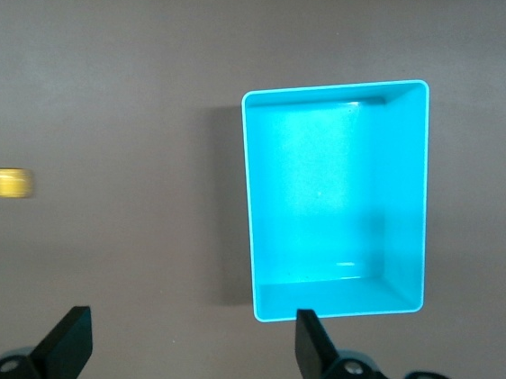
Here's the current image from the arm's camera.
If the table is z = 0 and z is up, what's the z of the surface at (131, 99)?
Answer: 0.0 centimetres
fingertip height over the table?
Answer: 41.0 centimetres
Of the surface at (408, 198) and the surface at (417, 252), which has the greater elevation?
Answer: the surface at (417, 252)
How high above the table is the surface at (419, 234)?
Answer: 11.4 centimetres
